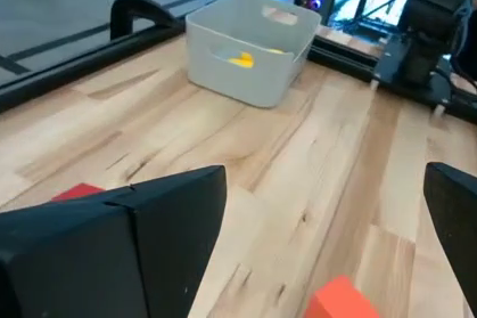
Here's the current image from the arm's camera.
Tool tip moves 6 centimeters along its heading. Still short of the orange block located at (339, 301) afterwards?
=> yes
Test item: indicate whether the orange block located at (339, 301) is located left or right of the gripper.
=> The answer is right.
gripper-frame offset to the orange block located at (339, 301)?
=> Go 2.1 centimeters to the right, 14.2 centimeters down and 8.9 centimeters forward.
